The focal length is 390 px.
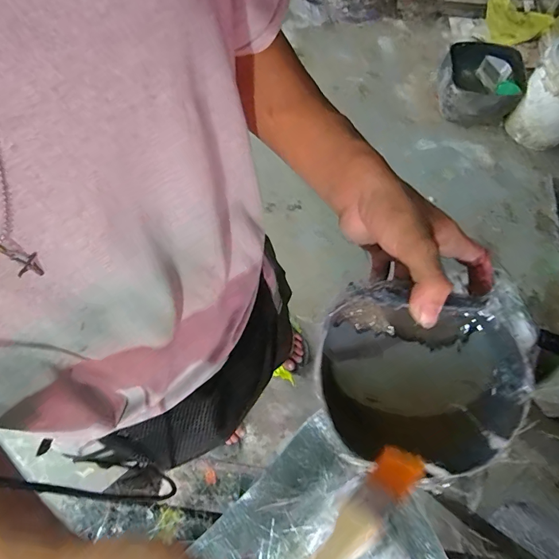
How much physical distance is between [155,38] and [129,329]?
21.2 centimetres

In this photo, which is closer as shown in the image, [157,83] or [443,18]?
[157,83]

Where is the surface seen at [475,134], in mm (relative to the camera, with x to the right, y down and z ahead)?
(834, -616, 1649)

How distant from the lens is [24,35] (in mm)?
149

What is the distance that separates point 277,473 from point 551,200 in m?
1.620

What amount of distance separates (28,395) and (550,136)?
1923 millimetres

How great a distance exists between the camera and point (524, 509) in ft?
3.025

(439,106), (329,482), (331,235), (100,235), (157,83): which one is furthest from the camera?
(439,106)

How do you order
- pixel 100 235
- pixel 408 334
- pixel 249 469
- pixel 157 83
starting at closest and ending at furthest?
pixel 157 83 → pixel 100 235 → pixel 408 334 → pixel 249 469

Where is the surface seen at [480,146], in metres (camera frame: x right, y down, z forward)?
(0.843, -0.559, 1.626)

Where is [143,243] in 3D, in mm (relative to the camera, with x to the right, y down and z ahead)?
(-92, -25, 264)

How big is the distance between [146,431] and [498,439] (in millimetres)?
334

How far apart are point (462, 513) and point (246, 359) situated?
1.649 feet

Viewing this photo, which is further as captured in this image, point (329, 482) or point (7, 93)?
point (329, 482)

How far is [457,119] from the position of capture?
159.7 cm

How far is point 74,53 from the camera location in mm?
163

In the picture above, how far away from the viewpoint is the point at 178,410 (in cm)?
41.6

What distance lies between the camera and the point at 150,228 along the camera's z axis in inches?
10.28

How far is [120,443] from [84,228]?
288 mm

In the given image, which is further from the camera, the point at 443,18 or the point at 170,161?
the point at 443,18

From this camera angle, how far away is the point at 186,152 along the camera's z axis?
0.244 m

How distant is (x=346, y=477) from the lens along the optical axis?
1.359 ft

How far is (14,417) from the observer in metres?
0.297
